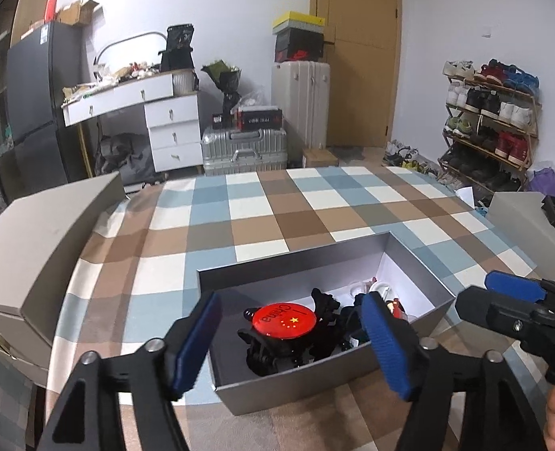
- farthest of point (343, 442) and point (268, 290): point (268, 290)
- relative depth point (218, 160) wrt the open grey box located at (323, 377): 116.6 cm
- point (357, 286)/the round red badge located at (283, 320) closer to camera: the round red badge located at (283, 320)
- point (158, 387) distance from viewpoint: 5.1 cm
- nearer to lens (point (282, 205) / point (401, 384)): point (401, 384)
